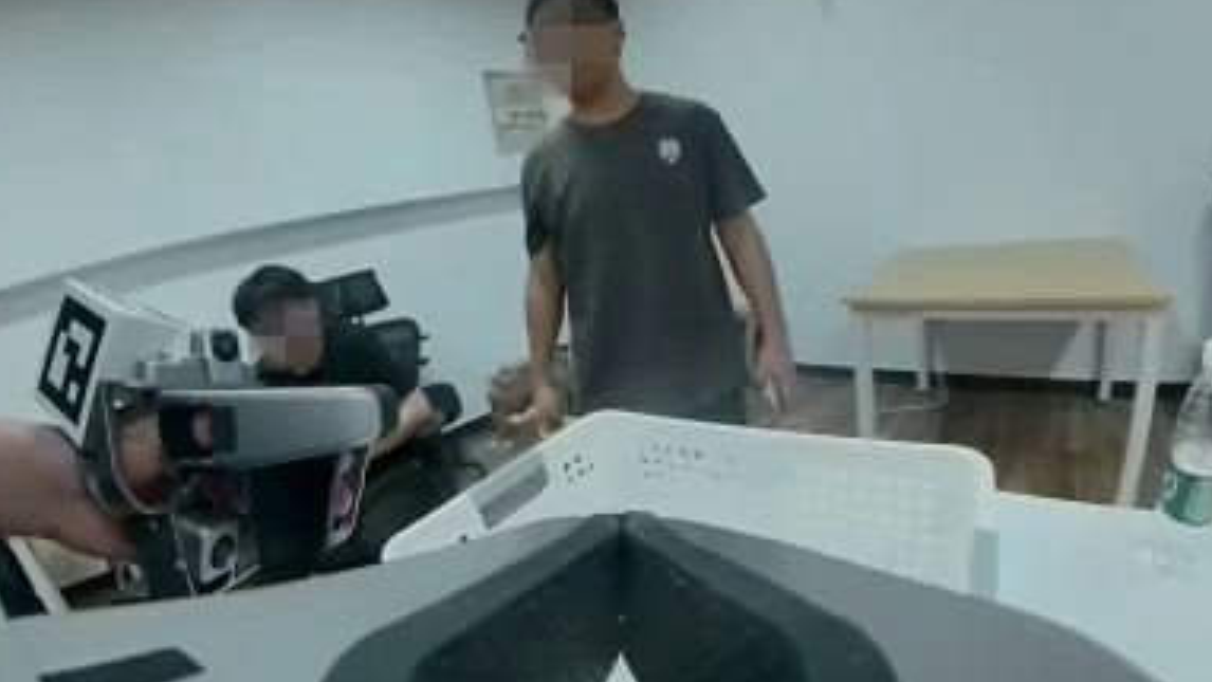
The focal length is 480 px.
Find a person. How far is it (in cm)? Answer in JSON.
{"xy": [639, 249], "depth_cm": 95.9}
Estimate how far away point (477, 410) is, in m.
2.932
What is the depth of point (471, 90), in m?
2.881
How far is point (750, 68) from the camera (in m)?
2.598
